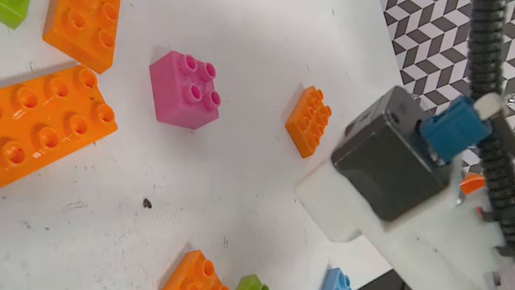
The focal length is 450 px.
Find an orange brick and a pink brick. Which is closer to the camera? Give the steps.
Orange brick: at (21, 125), depth: about 17.4 cm
Pink brick: at (186, 97), depth: about 23.9 cm
Comparison: 17.4 < 23.9
Answer: orange brick
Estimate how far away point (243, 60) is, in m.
0.338
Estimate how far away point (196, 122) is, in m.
0.263
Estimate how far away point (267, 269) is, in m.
0.292
